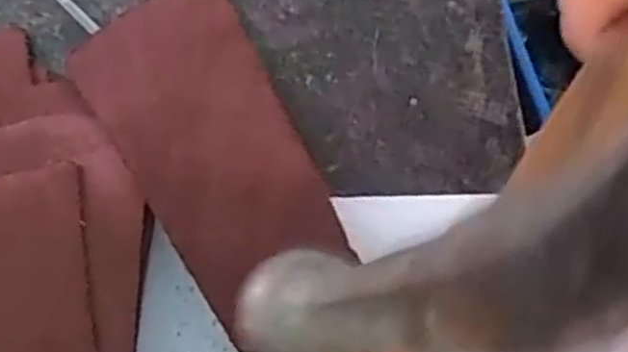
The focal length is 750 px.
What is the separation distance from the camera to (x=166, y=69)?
0.289 metres

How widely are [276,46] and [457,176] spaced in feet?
0.292

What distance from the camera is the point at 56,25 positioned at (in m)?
0.304

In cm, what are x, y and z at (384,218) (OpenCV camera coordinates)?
(2.5, 1.5, 27.0)

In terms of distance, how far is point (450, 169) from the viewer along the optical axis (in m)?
0.297

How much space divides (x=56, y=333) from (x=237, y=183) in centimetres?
8.0

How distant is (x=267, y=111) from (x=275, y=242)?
0.053 metres

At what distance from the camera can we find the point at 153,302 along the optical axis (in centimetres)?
26.0

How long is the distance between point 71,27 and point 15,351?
13.2 centimetres

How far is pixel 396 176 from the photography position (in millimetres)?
295

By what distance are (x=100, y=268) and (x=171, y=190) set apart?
0.121ft

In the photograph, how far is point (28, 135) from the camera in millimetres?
278

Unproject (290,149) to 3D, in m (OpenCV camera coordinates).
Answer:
(-0.009, -0.010, 0.273)

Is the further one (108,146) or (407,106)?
(407,106)

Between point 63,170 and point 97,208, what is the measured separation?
0.021 metres

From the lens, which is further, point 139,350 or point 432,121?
point 432,121

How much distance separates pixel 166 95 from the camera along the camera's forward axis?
0.282m

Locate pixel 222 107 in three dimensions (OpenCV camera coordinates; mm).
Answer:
(-34, -26, 280)

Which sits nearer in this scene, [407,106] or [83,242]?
[83,242]

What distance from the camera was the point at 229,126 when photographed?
275mm

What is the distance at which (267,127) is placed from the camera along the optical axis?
0.276m
